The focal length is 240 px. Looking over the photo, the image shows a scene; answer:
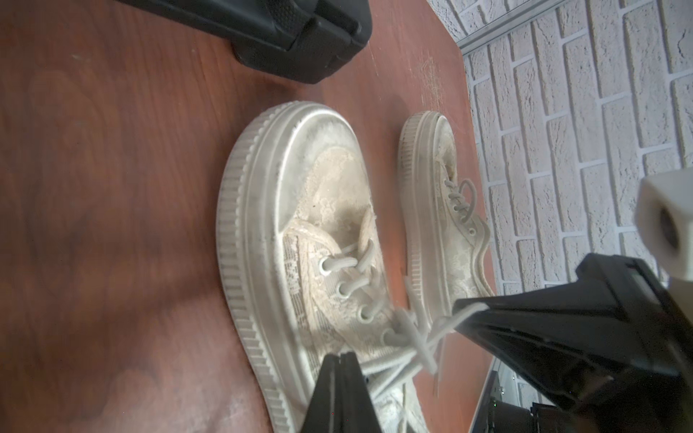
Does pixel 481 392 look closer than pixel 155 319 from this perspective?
No

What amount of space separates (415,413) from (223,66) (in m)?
0.22

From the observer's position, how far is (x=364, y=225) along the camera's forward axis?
0.15 m

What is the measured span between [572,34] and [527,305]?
0.71 m

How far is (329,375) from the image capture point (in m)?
0.08

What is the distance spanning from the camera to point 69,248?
92 mm

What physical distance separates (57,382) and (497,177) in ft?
2.60

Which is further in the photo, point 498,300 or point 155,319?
point 498,300

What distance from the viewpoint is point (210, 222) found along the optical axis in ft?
0.43

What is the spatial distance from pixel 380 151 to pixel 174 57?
194 millimetres

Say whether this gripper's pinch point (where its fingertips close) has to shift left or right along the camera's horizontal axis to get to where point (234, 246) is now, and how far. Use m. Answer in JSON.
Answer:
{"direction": "left", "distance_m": 0.052}

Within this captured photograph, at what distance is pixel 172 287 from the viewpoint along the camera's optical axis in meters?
0.12

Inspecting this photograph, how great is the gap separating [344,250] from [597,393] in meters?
0.15

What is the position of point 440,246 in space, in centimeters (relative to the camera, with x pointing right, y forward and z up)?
(10.4, 25.5, -2.3)

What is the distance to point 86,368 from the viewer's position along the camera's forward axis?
9.2 centimetres

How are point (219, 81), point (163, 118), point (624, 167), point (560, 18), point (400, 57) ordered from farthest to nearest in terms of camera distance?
1. point (560, 18)
2. point (624, 167)
3. point (400, 57)
4. point (219, 81)
5. point (163, 118)

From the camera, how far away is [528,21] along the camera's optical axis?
0.58 metres

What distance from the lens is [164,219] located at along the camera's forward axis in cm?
11.6

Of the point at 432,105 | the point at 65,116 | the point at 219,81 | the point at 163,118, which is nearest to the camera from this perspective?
the point at 65,116

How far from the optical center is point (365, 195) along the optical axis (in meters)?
0.16

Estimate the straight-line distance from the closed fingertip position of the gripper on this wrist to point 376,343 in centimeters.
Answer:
3.2

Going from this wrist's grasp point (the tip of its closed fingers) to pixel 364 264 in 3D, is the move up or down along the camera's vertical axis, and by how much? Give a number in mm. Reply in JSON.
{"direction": "up", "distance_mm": 29}

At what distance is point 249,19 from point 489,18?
73.9 cm

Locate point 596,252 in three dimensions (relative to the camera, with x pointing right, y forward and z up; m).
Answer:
(0.580, 0.550, -0.061)

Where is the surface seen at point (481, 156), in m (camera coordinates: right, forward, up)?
(0.390, 0.673, 0.175)

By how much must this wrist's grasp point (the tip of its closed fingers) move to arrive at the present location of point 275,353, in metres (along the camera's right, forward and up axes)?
(-0.032, 0.023, -0.009)

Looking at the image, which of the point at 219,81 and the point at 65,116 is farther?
the point at 219,81
